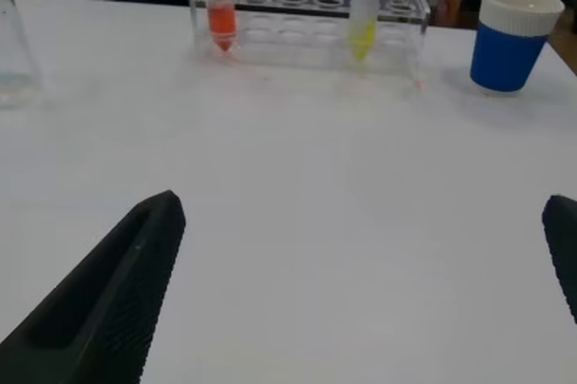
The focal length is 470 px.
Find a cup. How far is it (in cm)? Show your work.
Position in the image: (520, 10)
Opposite edges: (476, 34), (543, 44)
Size in pixels = sqrt((543 - 476)^2 + (44 - 34)^2) = 68 px
Actual size: about 6.5 cm
Distance from the camera = focal length * actual size / size in pixels = 470 * 6.5 / 68 = 44.9 cm
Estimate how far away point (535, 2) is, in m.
0.470
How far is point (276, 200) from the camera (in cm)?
34.7
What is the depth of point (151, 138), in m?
0.394
